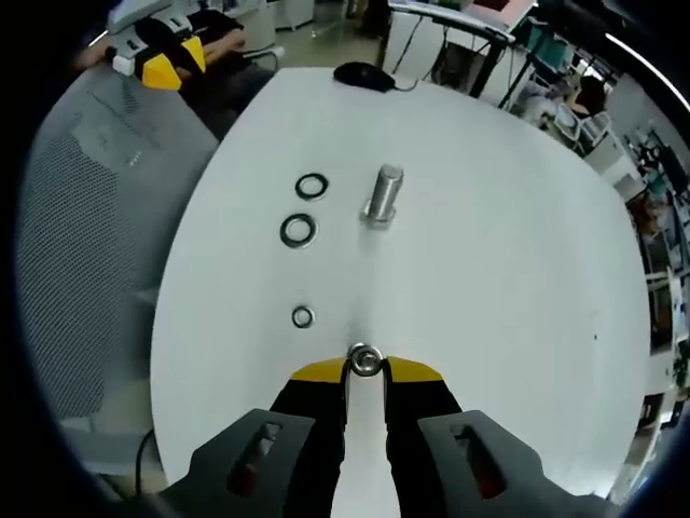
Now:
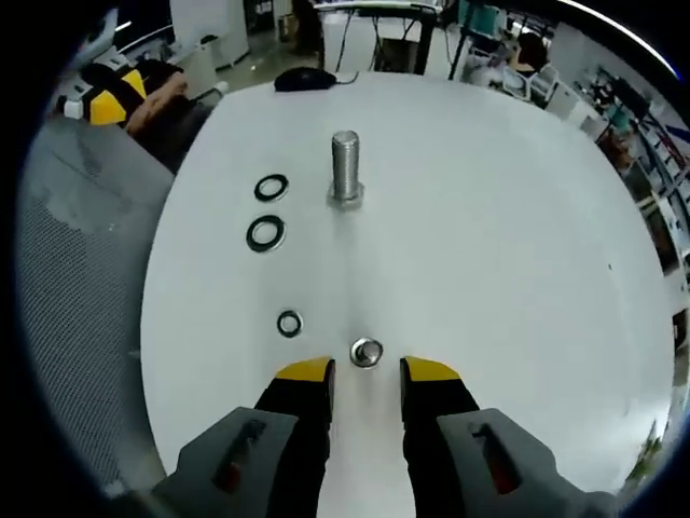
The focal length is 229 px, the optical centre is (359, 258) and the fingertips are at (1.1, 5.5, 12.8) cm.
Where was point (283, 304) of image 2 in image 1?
[300, 298]
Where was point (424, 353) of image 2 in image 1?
[408, 356]
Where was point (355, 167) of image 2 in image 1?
[393, 197]
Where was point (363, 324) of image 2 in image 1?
[367, 329]
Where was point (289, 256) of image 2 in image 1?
[316, 256]
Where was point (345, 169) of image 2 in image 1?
[384, 198]
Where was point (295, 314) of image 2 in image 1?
[309, 309]
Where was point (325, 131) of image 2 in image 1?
[373, 140]
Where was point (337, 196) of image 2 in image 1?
[370, 215]
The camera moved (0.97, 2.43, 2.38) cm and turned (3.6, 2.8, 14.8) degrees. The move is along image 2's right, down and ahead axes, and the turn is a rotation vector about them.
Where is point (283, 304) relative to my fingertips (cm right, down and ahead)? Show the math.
In image 1: (300, 298)
Lens distortion: small
Corrected for the turn = (300, 298) rotated by (-3.6, -2.8, -14.8) degrees = (302, 329)
Shift in y = 329 - 304 = 25 px
Pixels from centre = 329 - 258 = 71 px
Depth = (focal length * move down - pixels from centre * move ahead) / shift = (229 * 2.43 - 71 * 2.38) / 25 = (556.47 - 168.98) / 25 = 387.49 / 25 = 15.5 cm
Right of the camera ~ -5.4 cm
Down from the camera ~ 3.3 cm
Offset = (right, down, depth) - fingertips = (-5.4, 3.3, 15.5) - (1.1, 5.5, 12.8) = (-6.5, -2.2, 2.7) cm
If I closed now, would that point be between the fingertips? no
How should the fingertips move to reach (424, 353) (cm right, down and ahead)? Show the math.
In image 1: (408, 356)
Lens distortion: too large to triangulate
Estimated depth ~ 14.6 cm
Right of the camera ~ 4.6 cm
Down from the camera ~ 6.7 cm
Offset = (right, down, depth) - fingertips = (4.6, 6.7, 14.6) - (1.1, 5.5, 12.8) = (3.5, 1.2, 1.8) cm
If I closed now, would that point be between the fingertips? no
